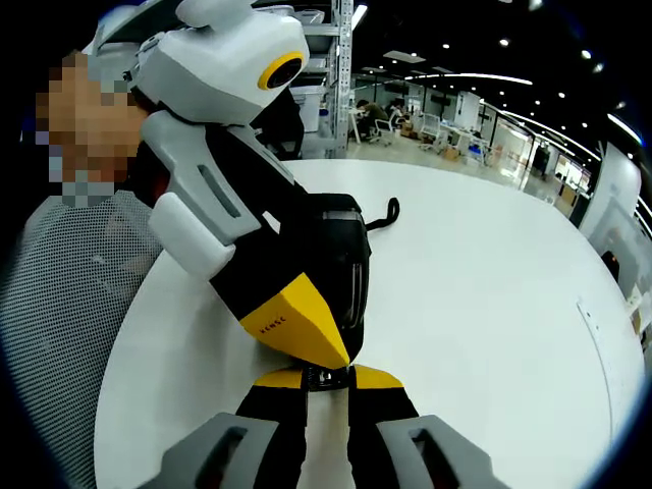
(1) The surface at 360,273 is how far from the camera? Roughly is fine. Spell it out.
Solution: Nine centimetres
(2) How much more distant from the viewpoint is the surface at 361,77 than the surface at 469,136? Roughly is fine. Spell it out.
Solution: Sixty-one centimetres
(3) Is the surface at 171,355 farther from the camera than the surface at 483,174? (yes/no)
Solution: No
(4) Which one is less deep in the scene, the surface at 494,197 or the surface at 185,368?
Solution: The surface at 185,368
(5) Find the real distance, not the image one, between the surface at 469,136 and the surface at 360,273. Roughly is fine. Spell it out.
Solution: Four hundred seventy-two centimetres
(6) How far is the surface at 171,355 to the surface at 185,368? Roughly is fine. Spell it out.
Solution: Two centimetres
(7) Next, the distance between the surface at 361,77 and the surface at 483,174. Roughly is fine. Spell it out.
Solution: Three hundred forty-six centimetres
